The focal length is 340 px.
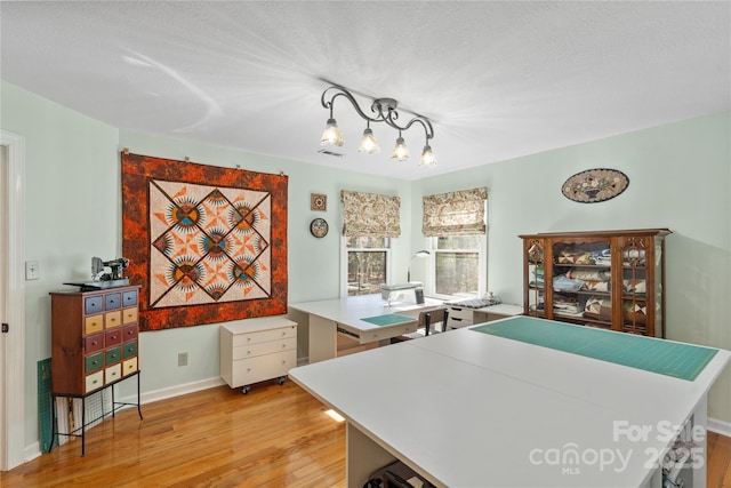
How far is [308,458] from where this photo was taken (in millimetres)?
2225

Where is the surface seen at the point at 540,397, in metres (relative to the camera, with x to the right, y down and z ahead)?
(0.65, 0.57, 1.27)

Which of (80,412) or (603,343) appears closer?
(603,343)

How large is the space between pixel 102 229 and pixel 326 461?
243 cm

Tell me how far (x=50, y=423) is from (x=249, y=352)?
136 cm

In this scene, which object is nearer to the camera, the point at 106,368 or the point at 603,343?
the point at 603,343

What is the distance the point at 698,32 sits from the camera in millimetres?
1549

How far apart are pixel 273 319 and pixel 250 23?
274 centimetres

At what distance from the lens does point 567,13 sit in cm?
143

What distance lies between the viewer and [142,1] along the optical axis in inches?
54.4

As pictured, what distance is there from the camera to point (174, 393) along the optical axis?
3.07m

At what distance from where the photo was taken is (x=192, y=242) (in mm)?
3164

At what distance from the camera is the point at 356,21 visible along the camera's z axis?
149 cm

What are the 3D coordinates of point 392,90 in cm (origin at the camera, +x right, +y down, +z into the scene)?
(17, -95, 212)

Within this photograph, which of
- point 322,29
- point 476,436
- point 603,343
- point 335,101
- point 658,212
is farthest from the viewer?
point 658,212

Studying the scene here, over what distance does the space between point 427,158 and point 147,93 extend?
186 cm

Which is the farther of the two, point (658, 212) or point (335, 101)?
point (658, 212)

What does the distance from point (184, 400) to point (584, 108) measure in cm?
394

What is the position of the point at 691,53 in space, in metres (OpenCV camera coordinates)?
(1.63, -0.95, 1.71)

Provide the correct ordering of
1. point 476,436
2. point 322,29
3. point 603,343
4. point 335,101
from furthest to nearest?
point 335,101 > point 603,343 > point 322,29 > point 476,436

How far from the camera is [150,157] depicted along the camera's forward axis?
2973 mm

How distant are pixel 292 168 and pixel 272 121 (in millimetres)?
1128

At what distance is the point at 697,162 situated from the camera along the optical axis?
256 cm
